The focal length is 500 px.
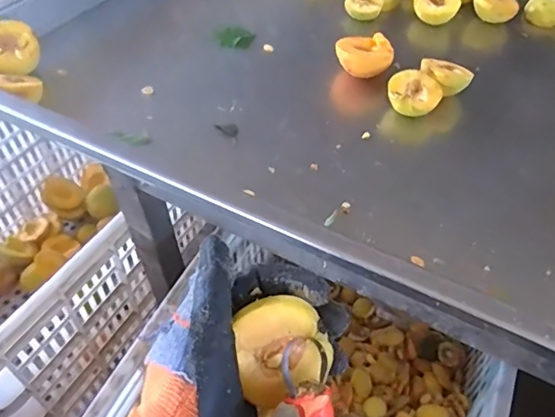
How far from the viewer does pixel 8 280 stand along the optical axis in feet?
2.776

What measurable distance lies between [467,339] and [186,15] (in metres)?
0.585

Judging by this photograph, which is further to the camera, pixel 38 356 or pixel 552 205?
pixel 38 356

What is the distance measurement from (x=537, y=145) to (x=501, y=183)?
0.075 meters

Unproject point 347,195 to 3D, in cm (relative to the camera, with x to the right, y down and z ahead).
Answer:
(7.0, -1.3, 49.7)

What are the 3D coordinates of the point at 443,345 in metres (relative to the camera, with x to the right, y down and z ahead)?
(0.231, 0.190, 0.687)

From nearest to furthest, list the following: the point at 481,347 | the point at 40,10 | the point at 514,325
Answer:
1. the point at 514,325
2. the point at 481,347
3. the point at 40,10

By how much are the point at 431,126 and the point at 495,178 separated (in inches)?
3.87

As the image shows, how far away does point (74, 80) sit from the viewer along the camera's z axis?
0.616 meters

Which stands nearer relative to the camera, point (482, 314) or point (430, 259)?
point (482, 314)

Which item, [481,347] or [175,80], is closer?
[481,347]

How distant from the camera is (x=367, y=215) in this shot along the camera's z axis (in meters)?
0.482

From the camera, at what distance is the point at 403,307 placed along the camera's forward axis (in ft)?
1.447

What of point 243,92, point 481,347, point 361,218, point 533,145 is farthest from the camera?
point 243,92

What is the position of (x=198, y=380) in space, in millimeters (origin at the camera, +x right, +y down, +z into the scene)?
(-38, 83, 246)

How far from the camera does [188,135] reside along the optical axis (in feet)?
1.782

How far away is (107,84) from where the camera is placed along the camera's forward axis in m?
0.609

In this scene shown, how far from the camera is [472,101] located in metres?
0.579

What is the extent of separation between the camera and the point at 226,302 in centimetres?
27.2

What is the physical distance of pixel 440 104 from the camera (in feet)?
1.912

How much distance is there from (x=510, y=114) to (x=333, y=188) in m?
0.235

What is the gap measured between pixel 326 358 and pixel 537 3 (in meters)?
0.684

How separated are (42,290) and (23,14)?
0.344 meters
